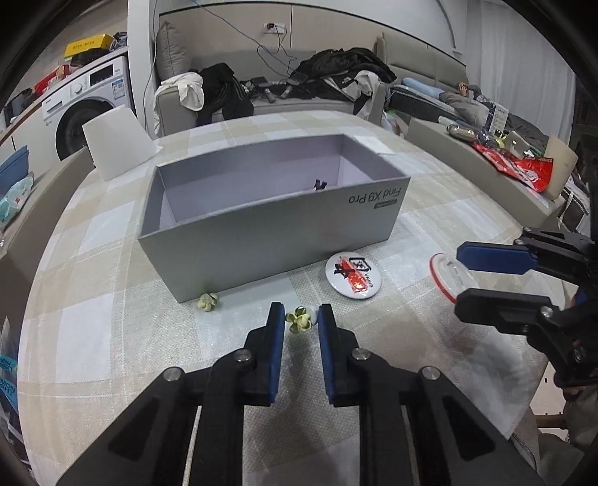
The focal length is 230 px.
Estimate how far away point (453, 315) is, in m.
0.142
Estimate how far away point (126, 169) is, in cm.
29.6
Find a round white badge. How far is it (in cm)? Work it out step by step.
Position in the image: (354, 276)
Opposite edges: (326, 263), (380, 287)
Span in pixels = √((380 − 326)² + (287 − 263)²) = 59 px
Physical span ≈ 4.2 cm
Depth = focal length × physical span ÷ span in pixels = 230 × 4.2 ÷ 59 = 16.4 cm
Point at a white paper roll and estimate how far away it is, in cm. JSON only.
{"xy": [119, 144], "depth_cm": 26.4}
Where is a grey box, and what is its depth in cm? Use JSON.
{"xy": [233, 217], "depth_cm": 11.5}
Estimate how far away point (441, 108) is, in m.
1.263
